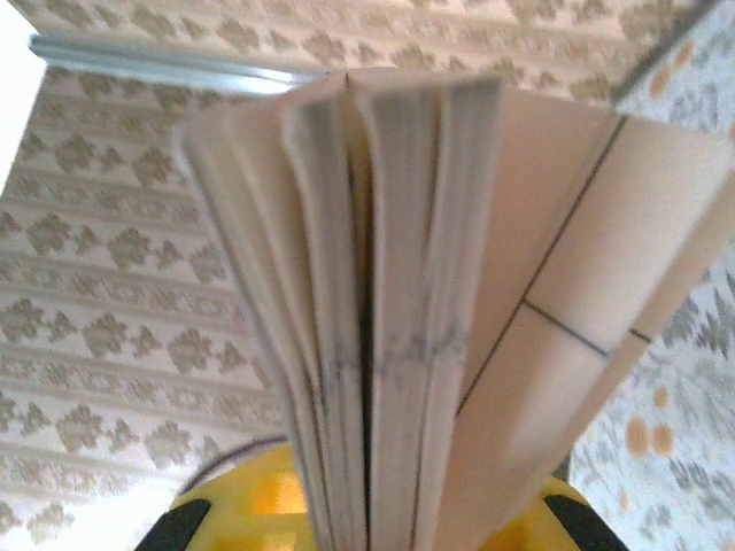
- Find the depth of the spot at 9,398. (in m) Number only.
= 0.674
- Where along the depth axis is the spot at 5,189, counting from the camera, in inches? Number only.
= 28.8
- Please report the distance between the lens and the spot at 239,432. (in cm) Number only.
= 66.9
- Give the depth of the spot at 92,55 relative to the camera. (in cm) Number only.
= 75.1
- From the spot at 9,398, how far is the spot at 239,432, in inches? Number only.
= 14.0
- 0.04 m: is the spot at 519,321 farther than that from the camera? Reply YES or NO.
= YES
